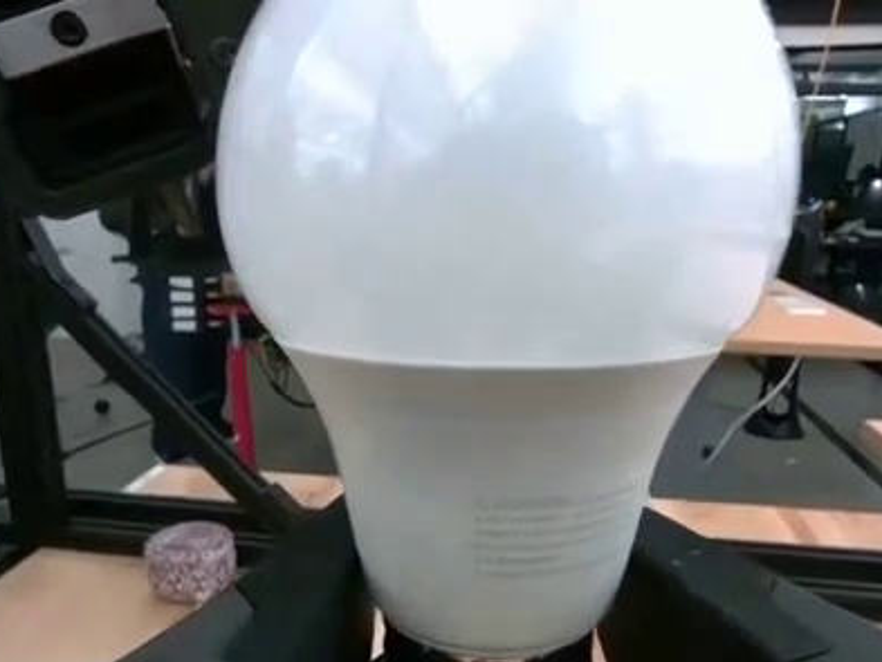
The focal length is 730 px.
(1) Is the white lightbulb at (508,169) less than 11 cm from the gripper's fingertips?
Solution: Yes
